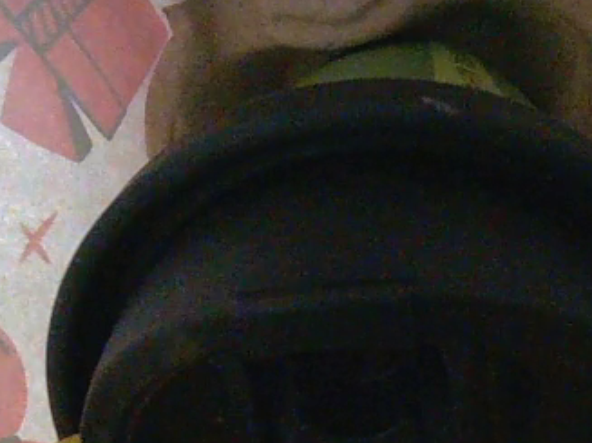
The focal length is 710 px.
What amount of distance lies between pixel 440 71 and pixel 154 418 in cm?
7.9

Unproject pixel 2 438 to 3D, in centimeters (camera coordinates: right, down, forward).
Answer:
(-5.1, 3.8, 13.0)

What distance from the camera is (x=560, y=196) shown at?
0.252ft

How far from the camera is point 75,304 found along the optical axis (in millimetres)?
88

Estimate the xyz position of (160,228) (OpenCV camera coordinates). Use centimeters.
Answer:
(-1.6, 0.1, 8.5)

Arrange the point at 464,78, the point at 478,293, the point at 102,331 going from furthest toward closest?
the point at 464,78 → the point at 102,331 → the point at 478,293

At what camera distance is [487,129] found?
7.4 cm

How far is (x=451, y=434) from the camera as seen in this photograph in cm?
7.2

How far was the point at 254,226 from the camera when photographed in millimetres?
75

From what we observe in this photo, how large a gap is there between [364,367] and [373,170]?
0.021m

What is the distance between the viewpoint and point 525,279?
0.212 feet

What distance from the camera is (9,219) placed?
0.139 meters

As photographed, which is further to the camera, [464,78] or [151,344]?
[464,78]

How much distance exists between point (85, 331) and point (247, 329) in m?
0.033

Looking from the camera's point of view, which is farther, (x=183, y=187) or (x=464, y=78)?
(x=464, y=78)

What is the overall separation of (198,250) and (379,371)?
0.076ft

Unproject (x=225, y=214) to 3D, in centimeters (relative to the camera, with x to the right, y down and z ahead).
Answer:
(-0.8, -0.1, 8.0)

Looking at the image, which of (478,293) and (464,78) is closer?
(478,293)

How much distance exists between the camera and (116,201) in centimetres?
8.4

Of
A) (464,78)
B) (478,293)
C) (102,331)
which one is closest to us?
(478,293)

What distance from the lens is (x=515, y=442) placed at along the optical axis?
0.072 meters
